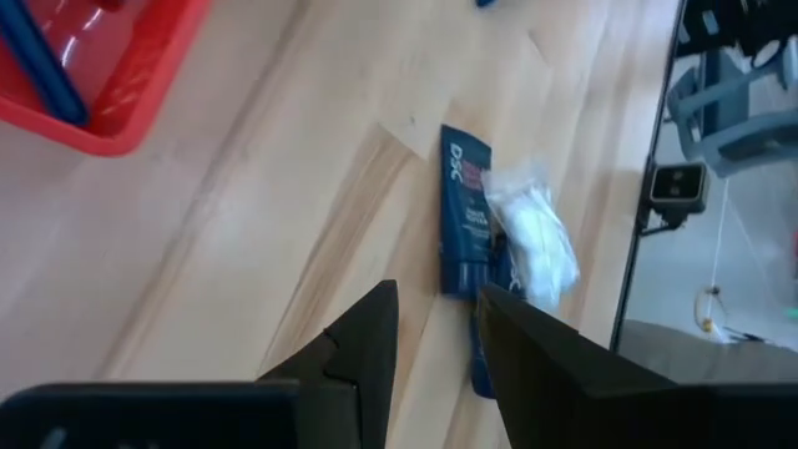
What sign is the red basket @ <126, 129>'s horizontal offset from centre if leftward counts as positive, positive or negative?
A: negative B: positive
B
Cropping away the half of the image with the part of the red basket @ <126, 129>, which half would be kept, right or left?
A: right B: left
A
